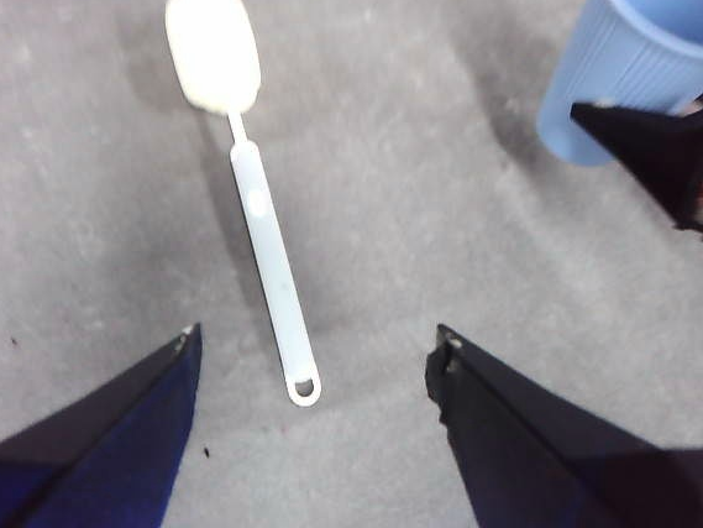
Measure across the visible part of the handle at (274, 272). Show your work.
Physical size: about 17.2 cm
Endpoints: (242, 140), (308, 405)
Apparent size = sqrt((308 - 242)^2 + (405 - 140)^2) = 273 px
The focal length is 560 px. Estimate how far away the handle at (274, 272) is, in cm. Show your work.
Distance = focal length * physical size / apparent size = 560 * 17.2 / 273 = 35.3 cm
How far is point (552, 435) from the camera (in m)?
0.083
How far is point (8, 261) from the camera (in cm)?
33.2
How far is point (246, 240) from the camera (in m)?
0.360
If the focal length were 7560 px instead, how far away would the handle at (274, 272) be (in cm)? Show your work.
Distance = focal length * physical size / apparent size = 7560 * 17.2 / 273 = 476.3 cm
